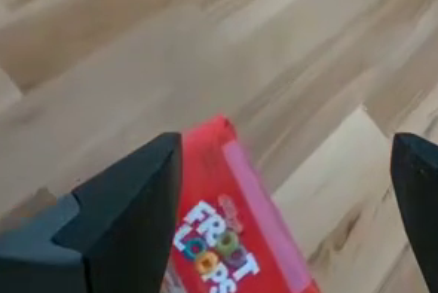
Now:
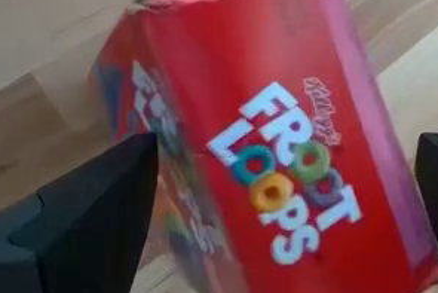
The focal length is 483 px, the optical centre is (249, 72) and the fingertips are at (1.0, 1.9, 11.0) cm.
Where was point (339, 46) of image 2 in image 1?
[237, 175]
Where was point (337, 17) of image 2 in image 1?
[237, 156]
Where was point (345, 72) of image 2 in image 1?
[242, 189]
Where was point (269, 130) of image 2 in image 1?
[201, 228]
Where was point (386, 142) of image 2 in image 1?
[276, 225]
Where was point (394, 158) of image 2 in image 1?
[281, 234]
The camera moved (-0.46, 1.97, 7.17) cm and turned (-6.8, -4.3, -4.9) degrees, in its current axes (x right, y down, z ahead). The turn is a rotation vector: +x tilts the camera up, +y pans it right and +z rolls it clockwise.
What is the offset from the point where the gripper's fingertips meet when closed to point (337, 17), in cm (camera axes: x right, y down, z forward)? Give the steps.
In image 1: (237, 156)
Lens distortion: small
With the camera's turn undone = (237, 156) rotated by (6.8, 4.3, 4.9) degrees = (269, 98)
Shift in y = 98 - 17 = 81 px
Pixels from centre = 98 - 72 = 26 px
Depth = (focal length * move down - pixels from centre * move ahead) / shift = (483 * 1.97 - 26 * 7.17) / 81 = (951.51 - 186.42) / 81 = 765.09 / 81 = 9.4 cm
Right of the camera = (x - centre x) * depth / focal length = (337 - 249) * 9.4 / 483 = 1.7 cm
Down from the camera = (y - centre y) * depth / focal length = (17 - 72) * 9.4 / 483 = -1.1 cm
From the fingertips = (right, down, depth) - fingertips = (1.7, -1.1, 9.4) - (1.0, 1.9, 11.0) = (0.7, -3.0, -1.6) cm
Between the fingers? no
